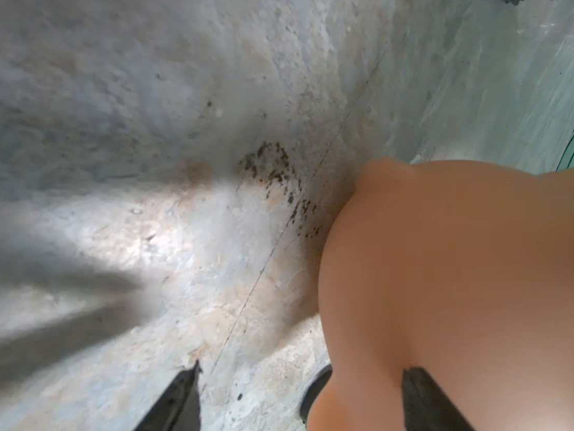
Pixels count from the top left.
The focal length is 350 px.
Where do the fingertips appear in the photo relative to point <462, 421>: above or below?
In the photo, the fingertips are above point <462, 421>.
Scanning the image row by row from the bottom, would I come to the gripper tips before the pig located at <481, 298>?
Yes.
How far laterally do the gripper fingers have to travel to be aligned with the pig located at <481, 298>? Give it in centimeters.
About 5.3 cm to the right.
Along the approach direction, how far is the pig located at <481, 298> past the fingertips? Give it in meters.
Roughly 0.015 m.
